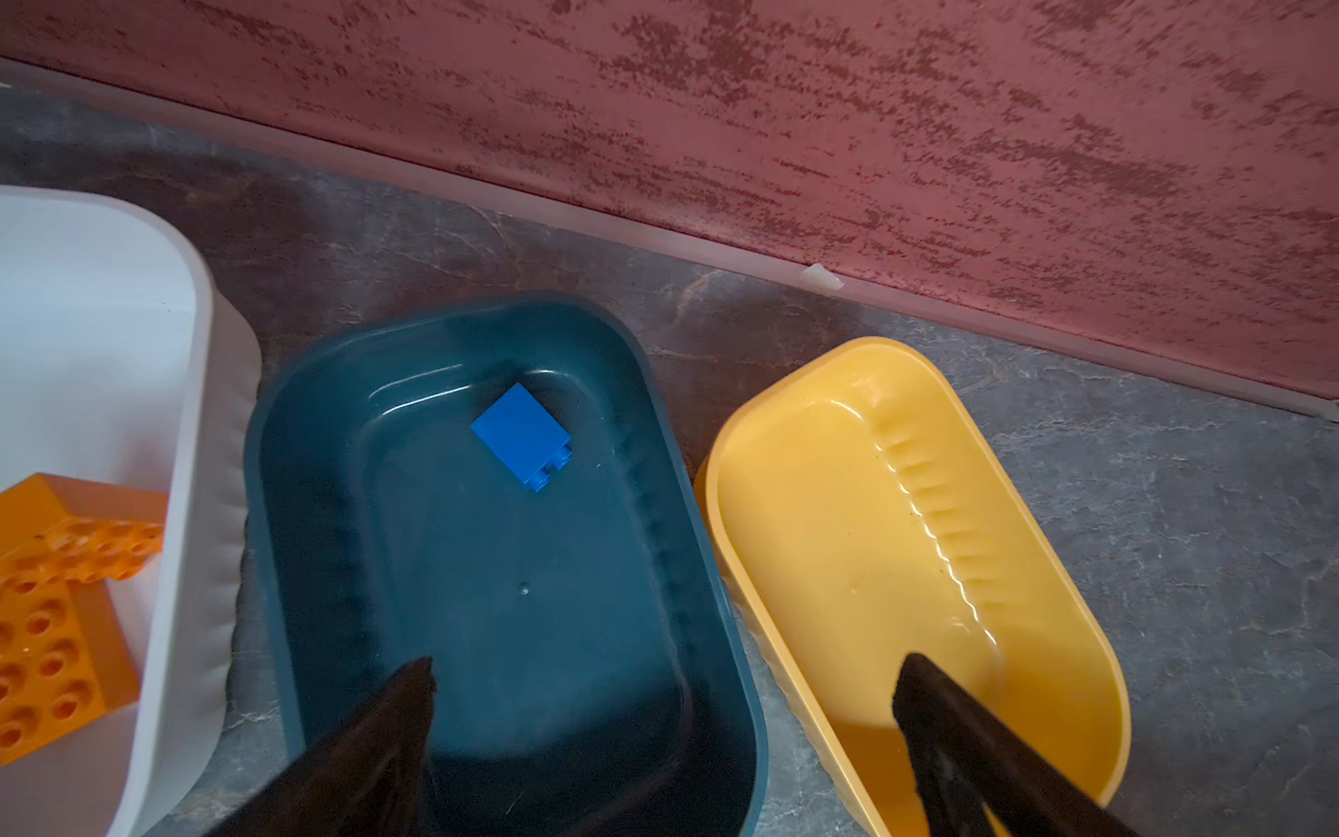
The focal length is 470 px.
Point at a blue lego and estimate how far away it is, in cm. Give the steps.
Location: (522, 434)
Opposite edges: (493, 403), (554, 470)
Size in the image = √((554 - 493)² + (470 - 403)²) = 91 px
Real size ≈ 4.3 cm
Depth = focal length · real size / size in the image = 470 · 4.3 / 91 = 22.2 cm
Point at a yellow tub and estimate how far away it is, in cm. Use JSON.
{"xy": [834, 552], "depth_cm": 29.1}
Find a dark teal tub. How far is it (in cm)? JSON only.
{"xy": [471, 616], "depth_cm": 23.6}
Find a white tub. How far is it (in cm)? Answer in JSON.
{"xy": [196, 405], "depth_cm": 17.3}
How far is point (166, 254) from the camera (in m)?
0.19
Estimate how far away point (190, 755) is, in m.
0.18
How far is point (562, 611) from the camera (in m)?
0.25
